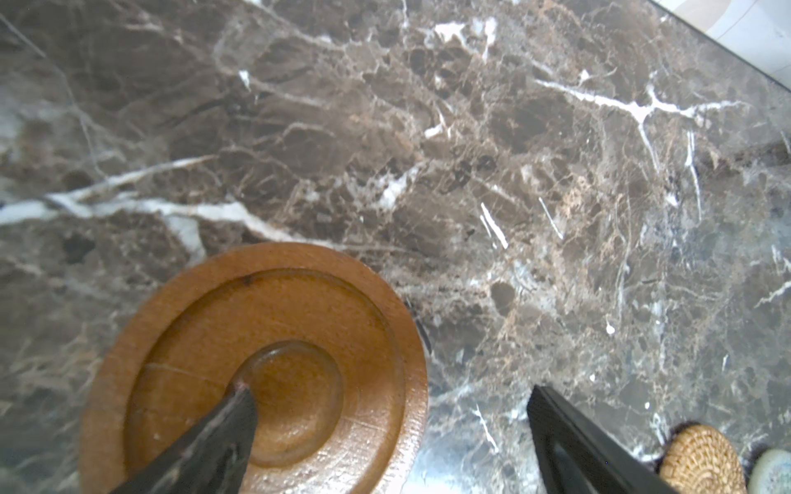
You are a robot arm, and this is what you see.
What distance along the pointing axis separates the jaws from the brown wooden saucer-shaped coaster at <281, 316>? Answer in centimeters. It's 1.9 centimeters.
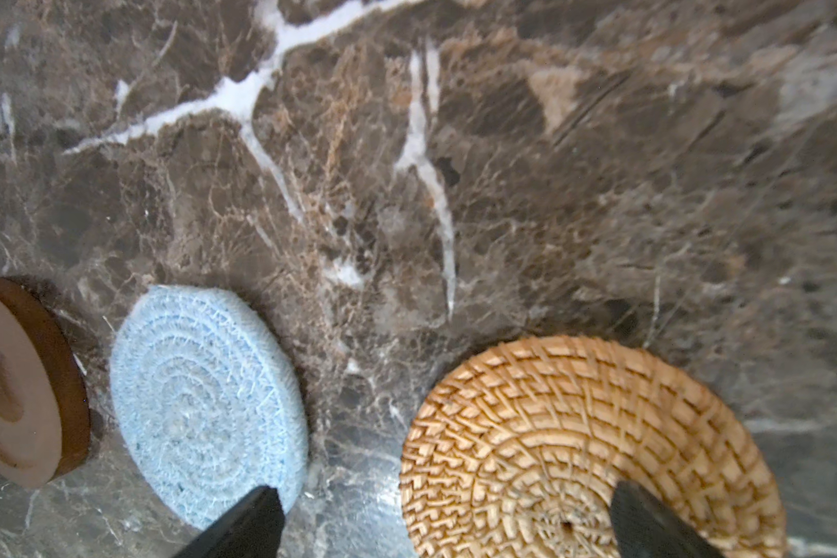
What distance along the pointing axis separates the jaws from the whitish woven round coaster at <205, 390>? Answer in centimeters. It's 4.7 centimeters.
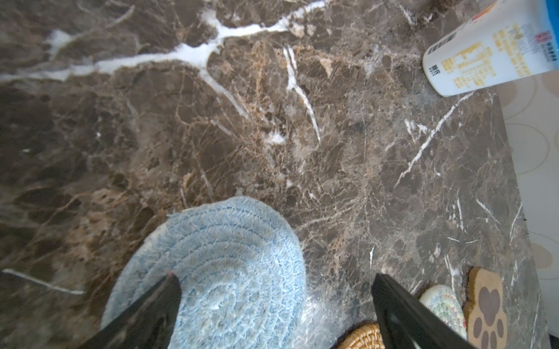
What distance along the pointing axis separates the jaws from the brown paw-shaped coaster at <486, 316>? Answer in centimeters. It's 8.3 centimeters.
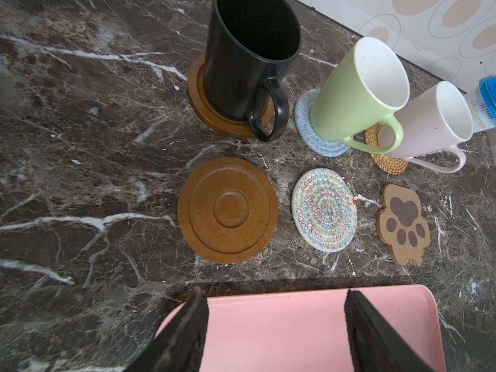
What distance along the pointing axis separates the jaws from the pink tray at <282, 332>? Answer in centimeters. It's 7.3 centimeters.
